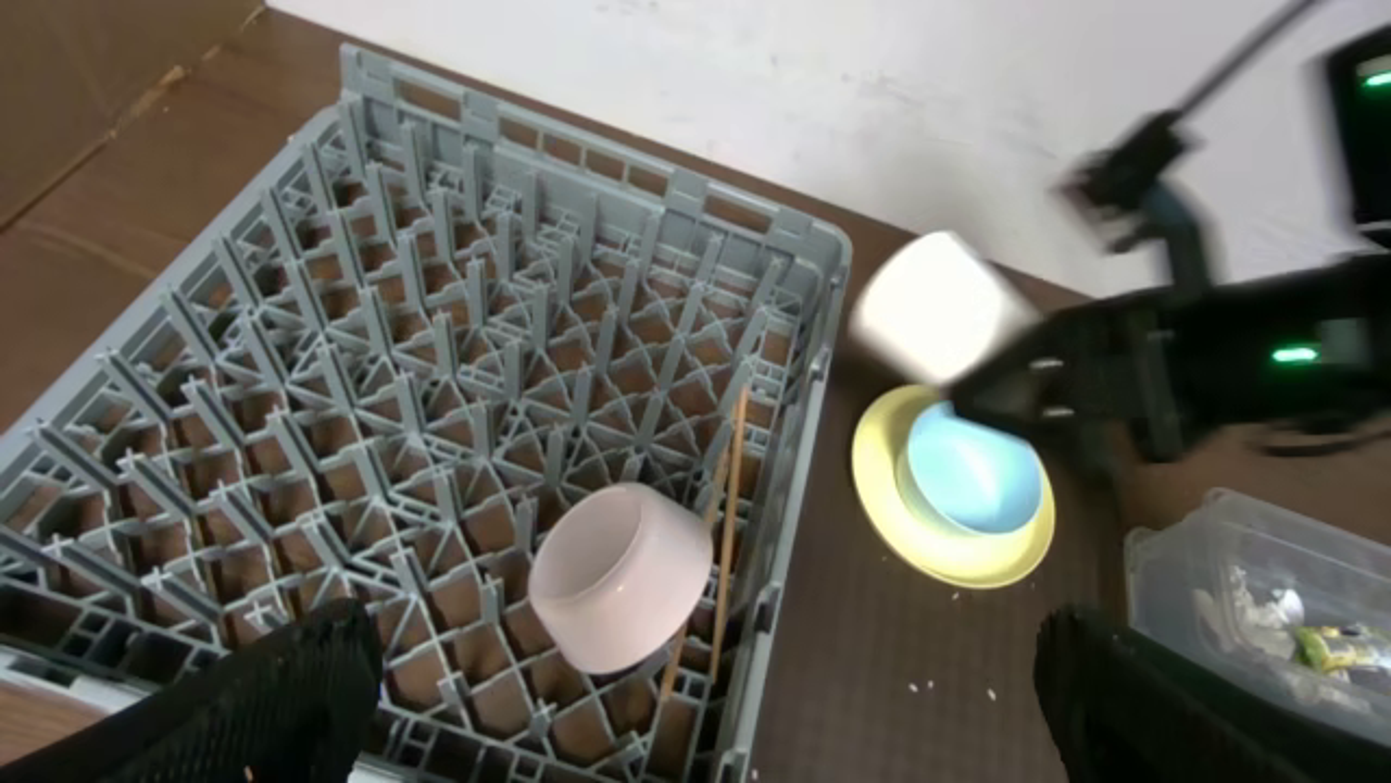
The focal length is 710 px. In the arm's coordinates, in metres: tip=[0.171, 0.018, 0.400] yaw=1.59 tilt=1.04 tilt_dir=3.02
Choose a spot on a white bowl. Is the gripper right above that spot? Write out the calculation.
White bowl: pixel (620, 568)
Spot straight below the gripper: below the image
Gap right in the image ≈ 0.024 m
Gap up in the image ≈ 0.106 m
Image right, in the arm's axes = (cos(yaw), sin(yaw)) = (cos(1.59), sin(1.59)) = (-0.019, 1.000)
Image up, in the arm's axes = (-sin(yaw), cos(yaw)) = (-1.000, -0.019)
Move = gap right * image right + gap up * image up = 0.024 * (-0.019, 1.000) + 0.106 * (-1.000, -0.019) = (-0.106, 0.022) m
Target = tip + move = (0.171, 0.018) + (-0.106, 0.022) = (0.065, 0.040) m
Distance to move = sqrt((-0.106)^2 + 0.022^2) = 0.108 m
Lined up (within 0.02 m)? 0.108 >= 0.02, so no
